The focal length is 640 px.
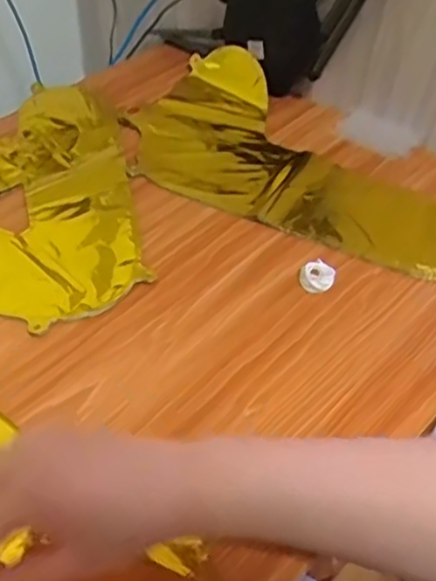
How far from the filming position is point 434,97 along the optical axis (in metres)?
0.70

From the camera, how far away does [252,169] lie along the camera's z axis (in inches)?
26.81

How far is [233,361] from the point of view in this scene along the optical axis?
50.0 centimetres

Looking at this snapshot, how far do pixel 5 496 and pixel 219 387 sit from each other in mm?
190

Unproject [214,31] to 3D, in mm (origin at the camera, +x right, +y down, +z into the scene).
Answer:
(-7, -297, 801)

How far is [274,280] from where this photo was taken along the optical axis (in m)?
0.56

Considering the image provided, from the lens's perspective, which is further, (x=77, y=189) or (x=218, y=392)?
(x=77, y=189)

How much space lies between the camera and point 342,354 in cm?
49.6

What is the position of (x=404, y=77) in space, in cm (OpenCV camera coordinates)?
(18.5, -20.9, 70.0)

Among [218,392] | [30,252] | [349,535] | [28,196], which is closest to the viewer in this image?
[349,535]

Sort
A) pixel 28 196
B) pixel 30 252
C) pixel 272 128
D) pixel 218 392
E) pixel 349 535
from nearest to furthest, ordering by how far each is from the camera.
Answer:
pixel 349 535 < pixel 218 392 < pixel 30 252 < pixel 28 196 < pixel 272 128

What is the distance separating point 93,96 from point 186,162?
162 millimetres

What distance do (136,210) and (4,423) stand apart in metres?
0.26

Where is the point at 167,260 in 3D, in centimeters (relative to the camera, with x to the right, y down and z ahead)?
(-4.5, -2.5, 57.2)

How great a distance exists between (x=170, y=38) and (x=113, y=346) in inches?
20.66

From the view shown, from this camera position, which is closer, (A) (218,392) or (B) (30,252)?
(A) (218,392)

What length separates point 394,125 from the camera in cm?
73.8

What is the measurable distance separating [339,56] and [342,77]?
0.02 m

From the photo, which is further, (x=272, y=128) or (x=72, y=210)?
(x=272, y=128)

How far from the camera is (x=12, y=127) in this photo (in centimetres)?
70.6

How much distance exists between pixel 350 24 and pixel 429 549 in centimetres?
54.1

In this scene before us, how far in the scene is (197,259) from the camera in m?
0.57

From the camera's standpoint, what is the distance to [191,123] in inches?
28.70
